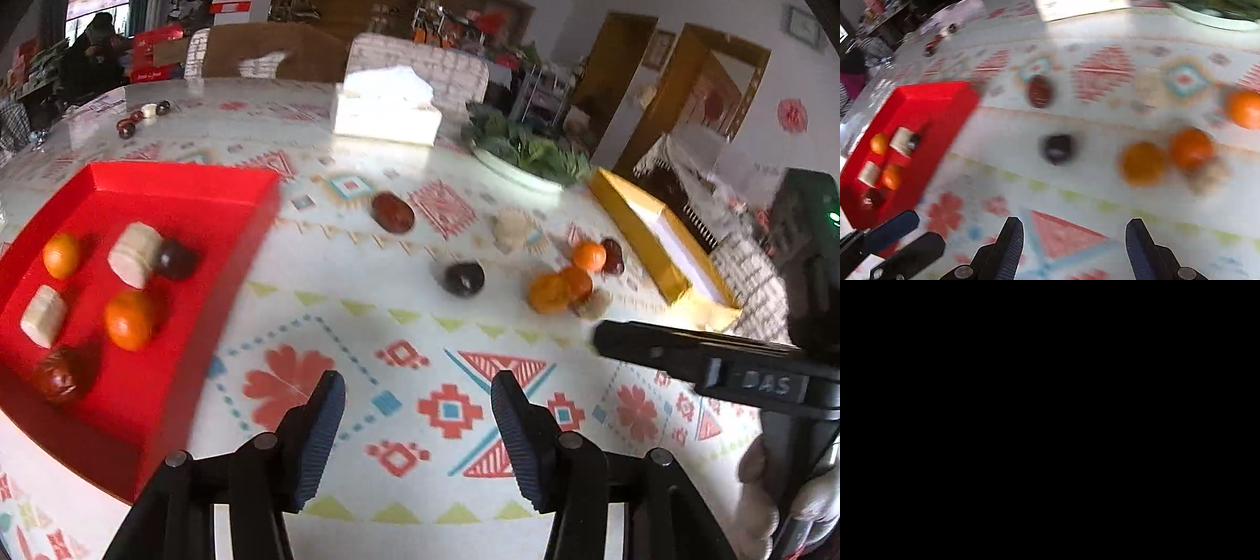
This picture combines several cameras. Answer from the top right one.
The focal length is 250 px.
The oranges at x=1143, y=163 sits 6.5 inches from the camera.
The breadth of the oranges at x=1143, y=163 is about 1.3 inches.
